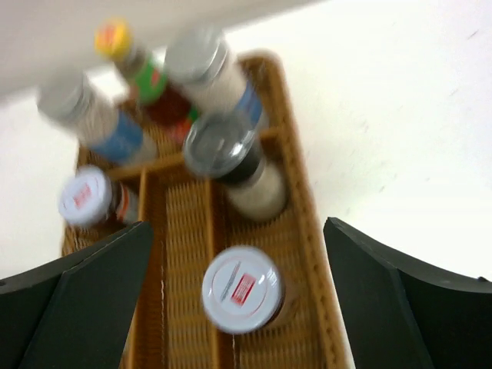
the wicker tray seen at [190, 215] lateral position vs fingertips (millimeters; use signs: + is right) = -66
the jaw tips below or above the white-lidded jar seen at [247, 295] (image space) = above
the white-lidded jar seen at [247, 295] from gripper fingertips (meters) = 0.095
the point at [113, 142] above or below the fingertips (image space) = above
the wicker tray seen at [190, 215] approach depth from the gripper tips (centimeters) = 13.6
